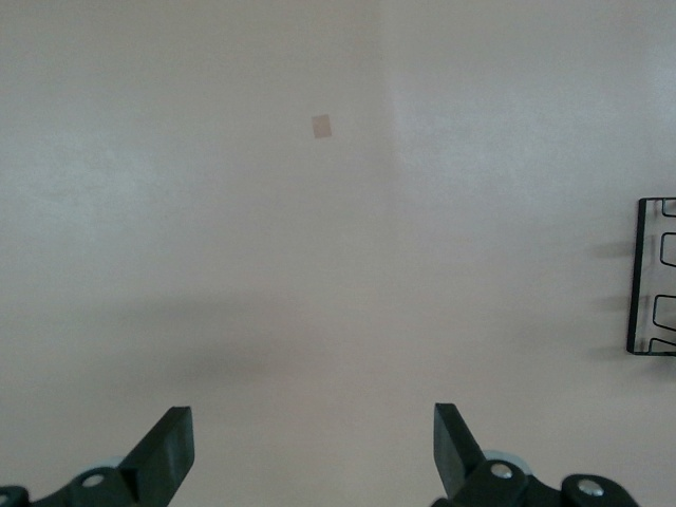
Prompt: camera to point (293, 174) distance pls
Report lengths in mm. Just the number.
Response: 569

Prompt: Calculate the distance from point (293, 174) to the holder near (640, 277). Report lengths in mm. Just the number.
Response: 517

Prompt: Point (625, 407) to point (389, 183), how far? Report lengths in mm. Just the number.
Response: 484

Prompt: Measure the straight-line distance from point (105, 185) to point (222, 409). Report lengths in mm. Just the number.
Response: 363

